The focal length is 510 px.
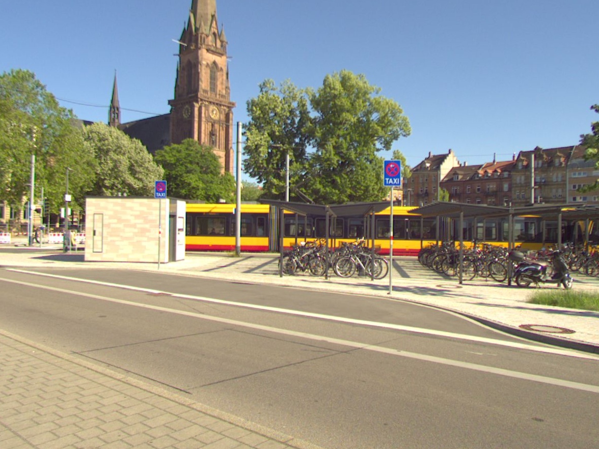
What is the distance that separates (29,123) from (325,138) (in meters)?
36.7

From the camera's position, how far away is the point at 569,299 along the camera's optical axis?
11.7 meters

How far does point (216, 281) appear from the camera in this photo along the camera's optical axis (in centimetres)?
1538

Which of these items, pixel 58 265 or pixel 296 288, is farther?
pixel 58 265

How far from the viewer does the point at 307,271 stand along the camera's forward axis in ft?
56.5

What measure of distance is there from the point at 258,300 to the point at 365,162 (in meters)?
53.7

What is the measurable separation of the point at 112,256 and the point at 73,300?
38.4ft

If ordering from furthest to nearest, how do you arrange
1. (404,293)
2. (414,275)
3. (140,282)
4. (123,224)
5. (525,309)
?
(123,224), (414,275), (140,282), (404,293), (525,309)

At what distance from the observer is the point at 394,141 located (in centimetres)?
6116

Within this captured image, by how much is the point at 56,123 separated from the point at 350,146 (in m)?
36.4

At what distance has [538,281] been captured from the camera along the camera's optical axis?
15303 millimetres

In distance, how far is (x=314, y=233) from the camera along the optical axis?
32.8m

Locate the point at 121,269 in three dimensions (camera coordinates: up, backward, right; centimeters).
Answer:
(-168, -1946, -684)

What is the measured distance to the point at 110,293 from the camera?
1238cm

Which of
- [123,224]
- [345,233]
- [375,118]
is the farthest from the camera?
[375,118]

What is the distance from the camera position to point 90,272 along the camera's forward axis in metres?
18.6

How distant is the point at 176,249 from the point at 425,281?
1191cm

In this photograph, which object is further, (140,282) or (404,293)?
(140,282)

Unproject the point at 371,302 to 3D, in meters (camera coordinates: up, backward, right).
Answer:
(-1.65, -11.19, 1.57)

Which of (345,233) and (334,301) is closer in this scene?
(334,301)

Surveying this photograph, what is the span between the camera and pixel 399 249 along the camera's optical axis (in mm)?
32337

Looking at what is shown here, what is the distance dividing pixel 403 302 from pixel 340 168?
52.8 metres

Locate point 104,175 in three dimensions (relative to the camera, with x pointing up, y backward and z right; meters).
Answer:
(6.47, -68.38, -26.49)
